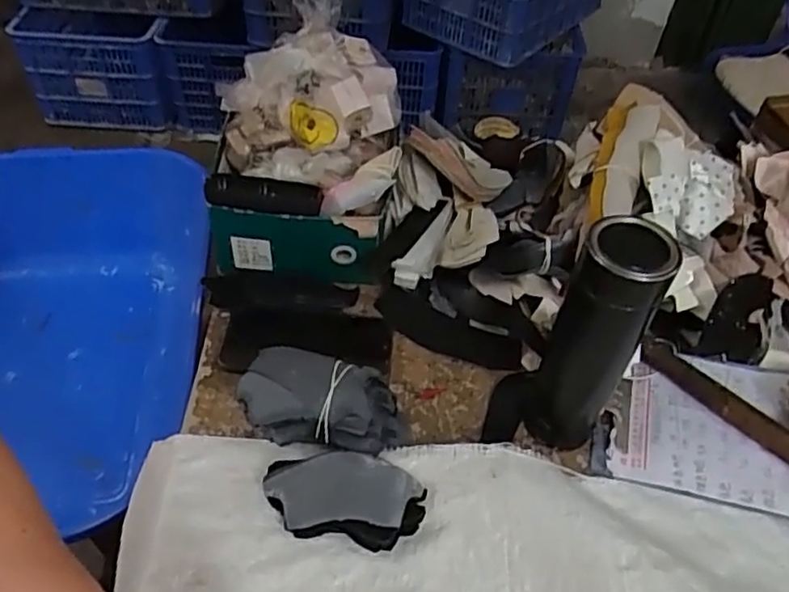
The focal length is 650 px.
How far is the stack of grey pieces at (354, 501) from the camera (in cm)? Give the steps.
Edges: (262, 482), (425, 513)
True size: about 13.2 cm
Size in pixels = sqrt((425 - 262)^2 + (513 - 482)^2) = 166 px
Depth = focal length * true size / size in pixels = 650 * 13.2 / 166 = 51.7 cm
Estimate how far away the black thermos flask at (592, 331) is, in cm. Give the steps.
Edges: (648, 221), (539, 439)
True size: about 19.4 cm
Size in pixels = sqrt((648 - 539)^2 + (439 - 221)^2) = 244 px
Depth = focal length * true size / size in pixels = 650 * 19.4 / 244 = 51.7 cm
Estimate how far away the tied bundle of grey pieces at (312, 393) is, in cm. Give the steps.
Edges: (236, 393), (398, 409)
True size: about 14.1 cm
Size in pixels = sqrt((398 - 236)^2 + (409 - 393)^2) = 163 px
Depth = focal length * true size / size in pixels = 650 * 14.1 / 163 = 56.2 cm
